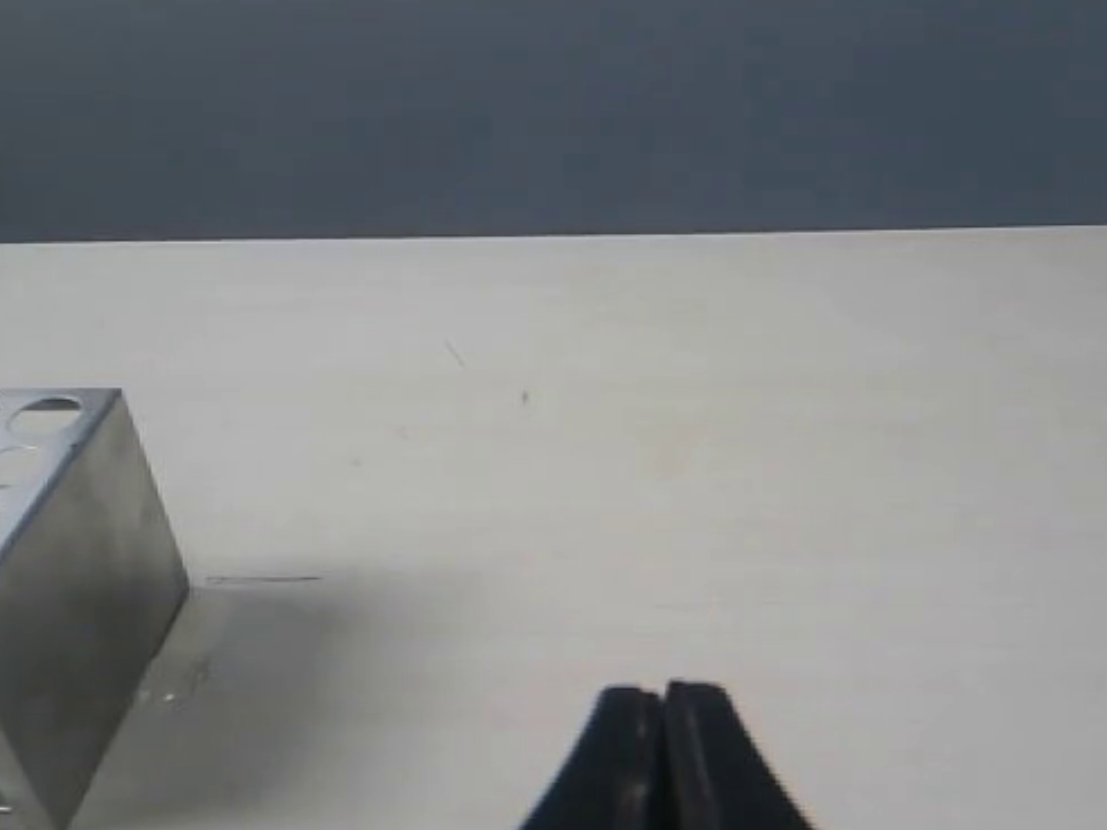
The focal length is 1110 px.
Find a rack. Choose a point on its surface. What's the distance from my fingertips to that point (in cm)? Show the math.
Where the fingertips would meet: pixel (663, 761), depth ≈ 12.0 cm
Rack: pixel (52, 592), depth ≈ 31.7 cm
Ahead = object depth - fingertip depth = 31.7 - 12.0 = 19.7 cm
Right of the fingertips ≈ -17.4 cm
Down from the fingertips ≈ 0.4 cm
Straight-line distance = √(ahead² + right² + down²) = √(19.7² + (-17.4)² + 0.4²) = 26.3 cm
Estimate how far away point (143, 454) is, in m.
0.369
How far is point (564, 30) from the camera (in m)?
0.813
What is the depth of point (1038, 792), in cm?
32.8
